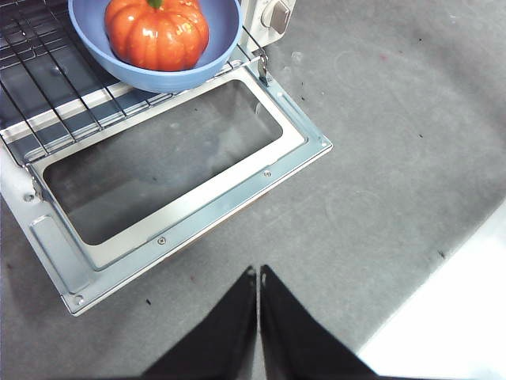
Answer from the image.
**Question:** how far left or right do the fingers have to go to be in line with the pumpkin seen at (x=156, y=32)
A rough figure will do.
**Answer:** left: 82 mm

**Question:** how far left or right do the fingers have to go to be in line with the bowl seen at (x=222, y=32)
A rough figure will do.
**Answer:** left: 34 mm

**Question:** Forward distance along the approach axis, fingertips to the bowl seen at (x=222, y=32)? A rough figure will do.
**Answer:** 251 mm

**Question:** How far forward along the gripper's pointing direction does the pumpkin seen at (x=156, y=32) sit relative to the gripper's fingertips? A rough figure will do.
**Answer:** 200 mm

